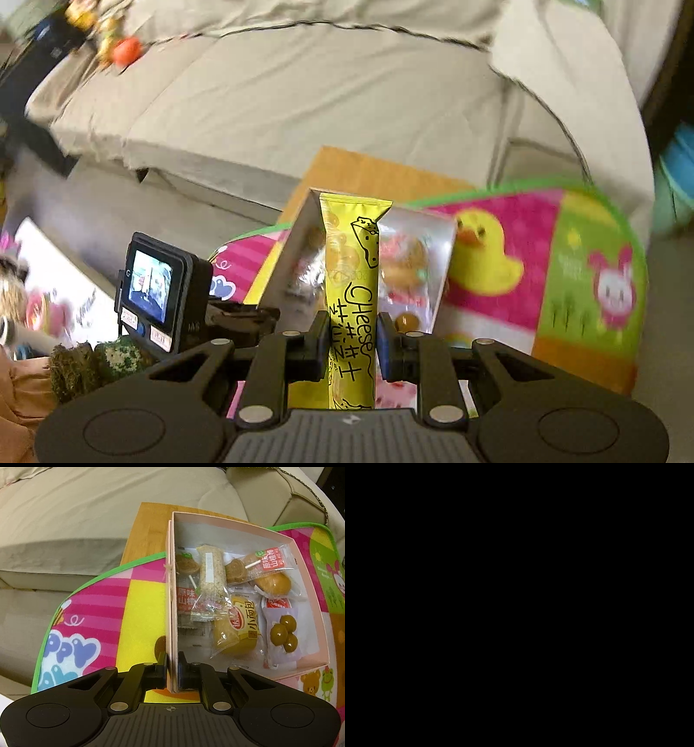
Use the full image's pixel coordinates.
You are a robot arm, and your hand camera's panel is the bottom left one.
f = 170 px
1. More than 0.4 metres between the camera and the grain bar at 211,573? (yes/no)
No
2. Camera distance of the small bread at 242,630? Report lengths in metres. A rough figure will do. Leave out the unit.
0.17
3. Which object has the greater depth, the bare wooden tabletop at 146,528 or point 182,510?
point 182,510
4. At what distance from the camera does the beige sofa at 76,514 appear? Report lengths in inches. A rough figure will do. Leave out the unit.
12
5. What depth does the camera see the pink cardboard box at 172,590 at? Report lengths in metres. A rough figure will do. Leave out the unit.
0.15
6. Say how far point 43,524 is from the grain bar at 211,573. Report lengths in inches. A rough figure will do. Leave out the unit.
16
